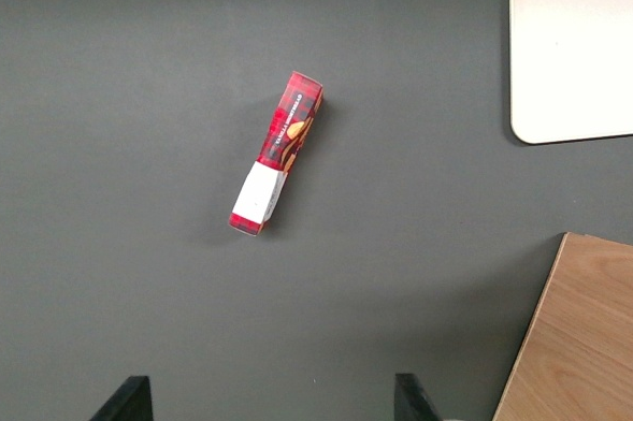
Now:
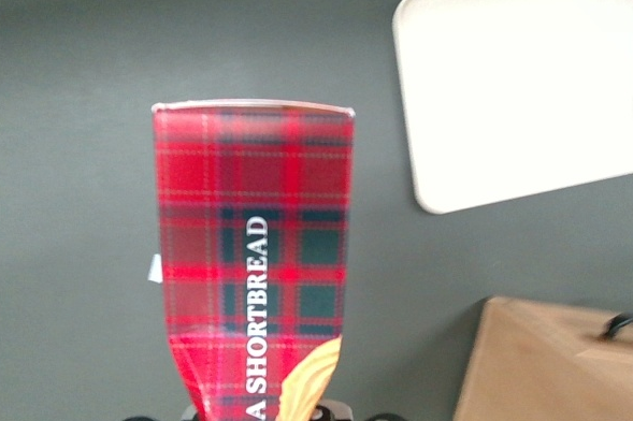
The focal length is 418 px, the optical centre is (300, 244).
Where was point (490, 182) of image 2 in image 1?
[578, 120]
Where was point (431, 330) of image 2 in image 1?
[506, 256]
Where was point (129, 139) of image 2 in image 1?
[271, 46]
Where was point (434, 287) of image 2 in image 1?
[514, 214]
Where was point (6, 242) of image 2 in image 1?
[155, 123]
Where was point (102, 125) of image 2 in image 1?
[251, 32]
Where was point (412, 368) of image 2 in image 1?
[484, 291]
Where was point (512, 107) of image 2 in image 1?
[607, 53]
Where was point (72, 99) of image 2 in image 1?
[231, 8]
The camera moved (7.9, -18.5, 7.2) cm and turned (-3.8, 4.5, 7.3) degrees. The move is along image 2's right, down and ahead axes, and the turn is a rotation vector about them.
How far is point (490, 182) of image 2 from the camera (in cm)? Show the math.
Same point in image 1: (578, 120)
Lens distortion: small
Corrected for the turn = (578, 120) rotated by (3.8, -4.5, -7.3) degrees = (520, 64)
Disparity in y = 64 - 182 = -118 px
Pixels from centre = 64 - 244 = -180 px
Depth = (focal length * move down - pixels from centre * move ahead) / disparity = (418 * (-18.5) - (-180) * 7.2) / (-118) = (-7733 - (-1296)) / (-118) = -6437 / (-118) = 54.6 cm
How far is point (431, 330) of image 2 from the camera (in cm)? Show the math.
Same point in image 1: (506, 256)
Lens distortion: small
Corrected for the turn = (506, 256) rotated by (3.8, -4.5, -7.3) degrees = (465, 205)
Disparity in y = 205 - 330 = -125 px
Pixels from centre = 205 - 244 = -39 px
Depth = (focal length * move down - pixels from centre * move ahead) / disparity = (418 * (-18.5) - (-39) * 7.2) / (-125) = (-7733 - (-280.8)) / (-125) = -7452.2 / (-125) = 59.6 cm
